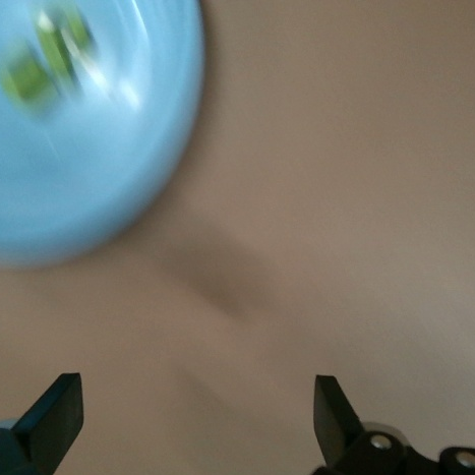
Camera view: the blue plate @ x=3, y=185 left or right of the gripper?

left

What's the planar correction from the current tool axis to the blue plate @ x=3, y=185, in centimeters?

left 10.7 centimeters; up 9.2 centimeters

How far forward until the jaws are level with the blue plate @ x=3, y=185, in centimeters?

5.3 centimeters

